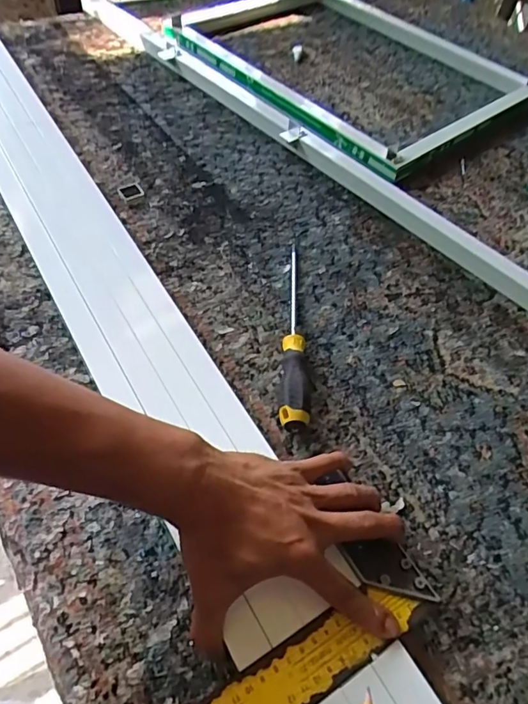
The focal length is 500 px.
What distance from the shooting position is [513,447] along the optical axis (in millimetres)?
459

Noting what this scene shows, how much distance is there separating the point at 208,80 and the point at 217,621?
78.5 centimetres

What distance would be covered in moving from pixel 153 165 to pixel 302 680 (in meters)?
0.612

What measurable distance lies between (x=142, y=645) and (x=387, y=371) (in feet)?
1.043

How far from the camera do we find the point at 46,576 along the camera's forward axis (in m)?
0.369

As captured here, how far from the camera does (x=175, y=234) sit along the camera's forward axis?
1.970ft

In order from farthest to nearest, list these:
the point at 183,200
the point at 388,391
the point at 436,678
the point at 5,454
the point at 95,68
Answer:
the point at 95,68 → the point at 183,200 → the point at 388,391 → the point at 436,678 → the point at 5,454

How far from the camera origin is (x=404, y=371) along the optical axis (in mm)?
503

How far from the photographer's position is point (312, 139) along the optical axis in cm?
72.0

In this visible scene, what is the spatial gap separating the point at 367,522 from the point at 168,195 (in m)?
0.482

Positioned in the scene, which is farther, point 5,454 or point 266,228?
point 266,228

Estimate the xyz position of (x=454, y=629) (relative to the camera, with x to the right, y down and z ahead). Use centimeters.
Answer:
(14.0, 20.3, 36.5)

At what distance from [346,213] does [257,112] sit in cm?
23.0

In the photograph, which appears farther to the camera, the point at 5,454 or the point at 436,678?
the point at 436,678

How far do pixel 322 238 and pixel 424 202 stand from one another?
16.6 cm

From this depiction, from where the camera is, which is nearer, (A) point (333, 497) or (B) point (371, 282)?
(A) point (333, 497)

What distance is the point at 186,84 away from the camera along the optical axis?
2.680 feet

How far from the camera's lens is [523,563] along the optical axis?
39.7 centimetres

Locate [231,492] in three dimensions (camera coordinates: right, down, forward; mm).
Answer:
(-21, 89, 317)

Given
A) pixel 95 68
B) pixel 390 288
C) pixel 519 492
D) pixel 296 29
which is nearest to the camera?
pixel 519 492

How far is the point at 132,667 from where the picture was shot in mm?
335

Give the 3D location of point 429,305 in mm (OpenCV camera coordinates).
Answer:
(186, -52, 559)

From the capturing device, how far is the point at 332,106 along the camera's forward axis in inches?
32.02
